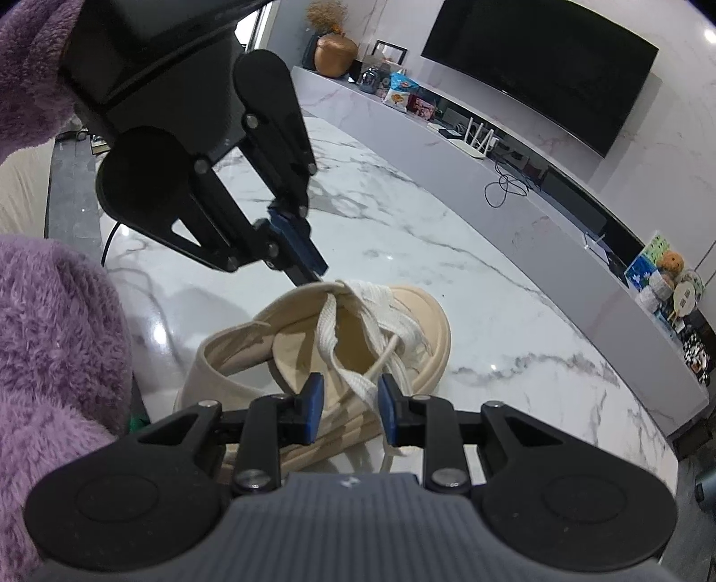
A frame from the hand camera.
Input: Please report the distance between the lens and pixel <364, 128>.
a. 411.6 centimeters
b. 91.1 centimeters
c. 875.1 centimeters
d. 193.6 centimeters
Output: d.
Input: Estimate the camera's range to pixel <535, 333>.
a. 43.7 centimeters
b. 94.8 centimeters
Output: a.
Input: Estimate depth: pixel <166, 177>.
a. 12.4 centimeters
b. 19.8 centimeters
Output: a.
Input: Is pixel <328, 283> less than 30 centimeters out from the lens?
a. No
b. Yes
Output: b.
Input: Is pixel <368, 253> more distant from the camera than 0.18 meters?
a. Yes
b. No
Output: a.
